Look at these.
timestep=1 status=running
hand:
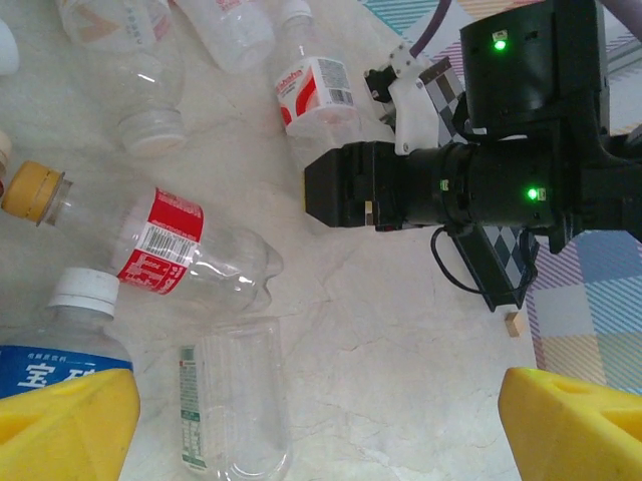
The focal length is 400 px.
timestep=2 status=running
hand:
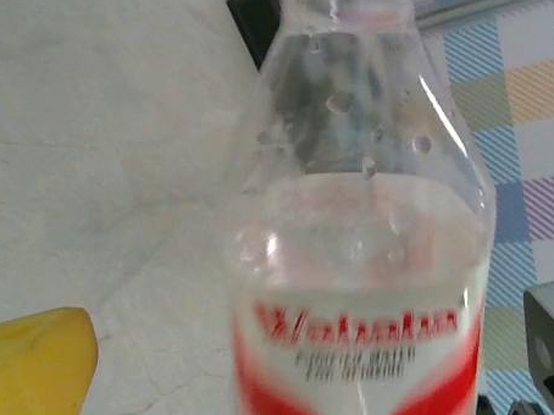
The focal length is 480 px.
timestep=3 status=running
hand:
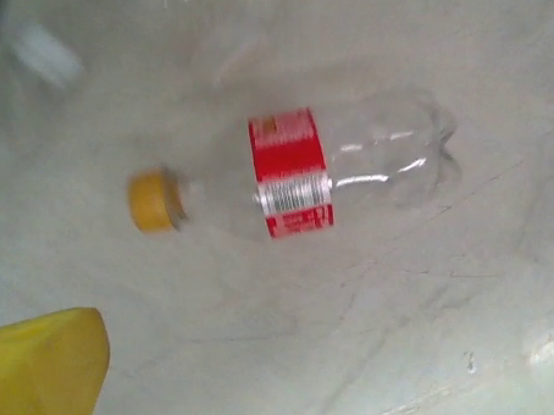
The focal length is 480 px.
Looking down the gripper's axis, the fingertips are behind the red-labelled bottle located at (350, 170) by 14.7 centimetres.
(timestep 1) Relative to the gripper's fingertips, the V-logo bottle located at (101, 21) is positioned 13.0 centimetres left, 8.9 centimetres up and 20.2 centimetres forward.
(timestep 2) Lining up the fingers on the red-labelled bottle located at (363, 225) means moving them 0.5 centimetres right and 2.4 centimetres up.
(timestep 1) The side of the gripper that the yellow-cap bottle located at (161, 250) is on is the left.
